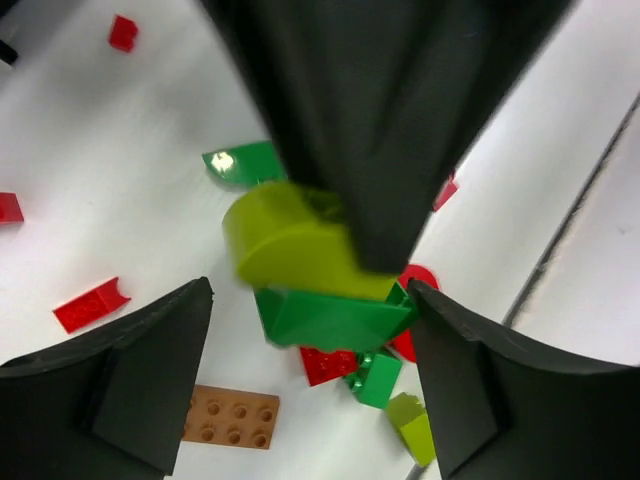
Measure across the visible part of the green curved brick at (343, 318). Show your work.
Real size ≈ 4.9 cm
Edge pixels: (262, 322), (416, 316)
Size in pixels = sqrt((416 - 262)^2 + (322 - 316)^2) = 154 px
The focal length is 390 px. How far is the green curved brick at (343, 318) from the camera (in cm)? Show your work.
Distance = focal length * real size / size in pixels = 390 * 4.9 / 154 = 12.4 cm
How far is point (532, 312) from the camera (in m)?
0.284
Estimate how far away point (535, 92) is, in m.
0.277
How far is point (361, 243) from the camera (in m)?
0.097
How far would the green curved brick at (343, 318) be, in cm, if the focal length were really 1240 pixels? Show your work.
Distance = focal length * real size / size in pixels = 1240 * 4.9 / 154 = 39.5 cm
